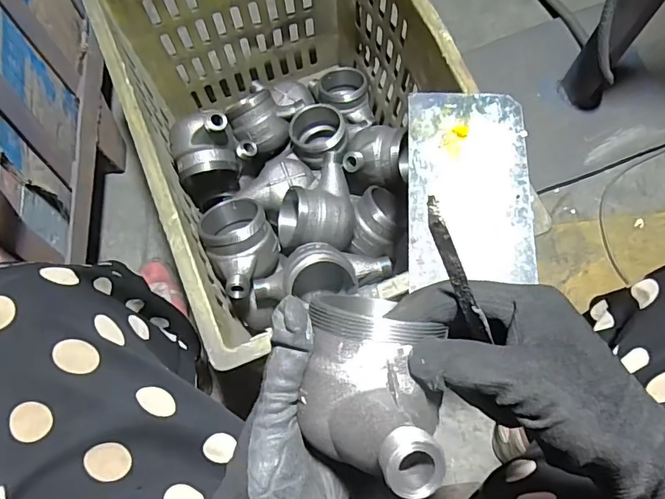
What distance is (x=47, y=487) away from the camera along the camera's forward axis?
313mm

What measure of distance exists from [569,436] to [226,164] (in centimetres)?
54.9

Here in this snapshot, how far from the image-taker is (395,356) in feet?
0.812

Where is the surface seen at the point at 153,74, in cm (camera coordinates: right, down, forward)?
(-28.9, -28.3, 79.9)

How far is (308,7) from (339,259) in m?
0.442

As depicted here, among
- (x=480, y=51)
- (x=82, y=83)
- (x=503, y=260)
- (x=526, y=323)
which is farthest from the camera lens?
(x=480, y=51)

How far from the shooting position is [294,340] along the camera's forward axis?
10.08 inches

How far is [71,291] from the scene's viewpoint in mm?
369

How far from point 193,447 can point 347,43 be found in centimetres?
70.9

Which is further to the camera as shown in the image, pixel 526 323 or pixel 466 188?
pixel 466 188

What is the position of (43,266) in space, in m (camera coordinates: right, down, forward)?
(-0.219, 0.013, 0.375)

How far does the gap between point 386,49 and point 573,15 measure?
1.401 feet

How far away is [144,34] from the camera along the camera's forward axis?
2.379 feet

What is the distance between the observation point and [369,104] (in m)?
0.855

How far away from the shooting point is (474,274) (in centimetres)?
48.0

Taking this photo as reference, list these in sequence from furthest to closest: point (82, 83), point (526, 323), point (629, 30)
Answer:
point (82, 83) > point (629, 30) > point (526, 323)

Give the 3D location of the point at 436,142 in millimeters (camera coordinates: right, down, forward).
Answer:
(109, -112, 520)

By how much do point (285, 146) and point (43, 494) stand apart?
564 millimetres

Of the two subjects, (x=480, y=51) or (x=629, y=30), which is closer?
(x=629, y=30)

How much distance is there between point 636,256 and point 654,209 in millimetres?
98

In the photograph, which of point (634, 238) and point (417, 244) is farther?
point (634, 238)

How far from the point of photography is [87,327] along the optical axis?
35.6 cm

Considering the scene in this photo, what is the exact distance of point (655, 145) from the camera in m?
0.848
